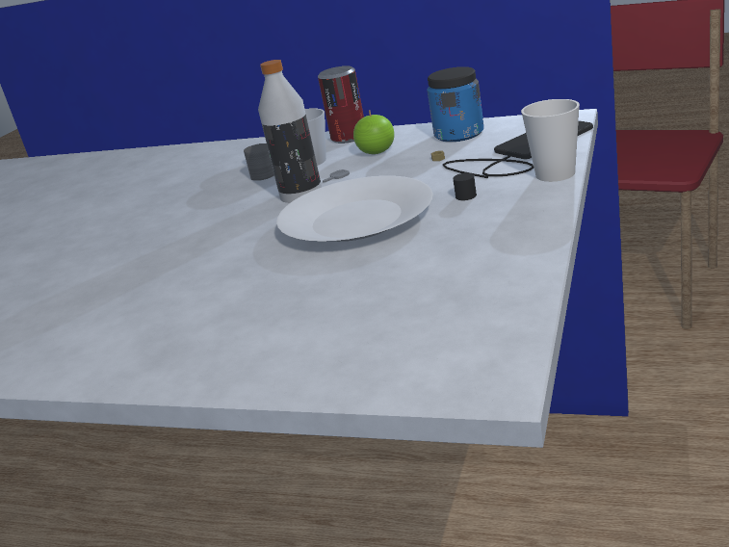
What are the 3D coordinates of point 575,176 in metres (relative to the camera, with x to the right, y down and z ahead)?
(0.288, -0.132, 1.097)

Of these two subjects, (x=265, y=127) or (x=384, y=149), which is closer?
(x=265, y=127)

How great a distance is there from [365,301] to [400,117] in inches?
40.57

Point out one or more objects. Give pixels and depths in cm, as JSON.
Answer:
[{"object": "plate", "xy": [354, 208], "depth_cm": 113.0}, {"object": "cylinder", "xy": [258, 162], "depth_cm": 131.2}, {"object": "cup", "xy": [552, 138], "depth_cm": 105.9}, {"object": "can", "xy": [341, 102], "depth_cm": 138.6}]

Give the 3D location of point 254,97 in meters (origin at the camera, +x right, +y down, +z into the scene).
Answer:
(-0.263, -0.420, 1.926)

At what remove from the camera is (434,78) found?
1293 mm

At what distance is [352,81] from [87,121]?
101.0cm

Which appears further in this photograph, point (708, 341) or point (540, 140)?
point (708, 341)

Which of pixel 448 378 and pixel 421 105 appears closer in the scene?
pixel 448 378

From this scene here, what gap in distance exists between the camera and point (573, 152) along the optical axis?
3.547 ft

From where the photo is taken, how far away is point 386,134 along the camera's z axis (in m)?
1.305

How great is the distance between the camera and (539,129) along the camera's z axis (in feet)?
3.473

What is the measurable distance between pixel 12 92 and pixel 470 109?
4.599 ft

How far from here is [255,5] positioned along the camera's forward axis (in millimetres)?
1814

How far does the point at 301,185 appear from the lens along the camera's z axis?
1.192 m

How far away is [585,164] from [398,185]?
26.6 cm

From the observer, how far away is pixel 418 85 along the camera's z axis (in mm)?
1791

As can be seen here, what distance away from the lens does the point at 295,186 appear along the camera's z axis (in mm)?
1191
